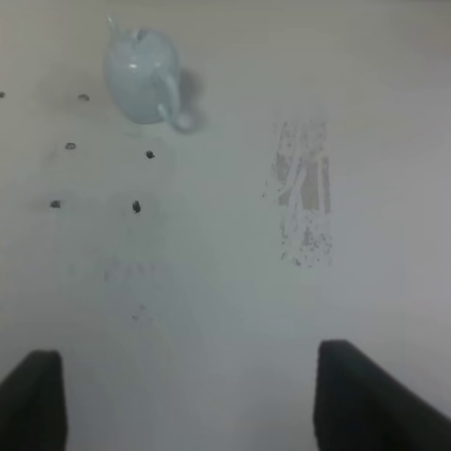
The teapot at column 140, row 57 width? Reply in plain English. -> 2.8 in
What's the distance from my viewpoint to the teapot at column 140, row 57? Reply in plain English. -> Its depth is about 19.7 in.
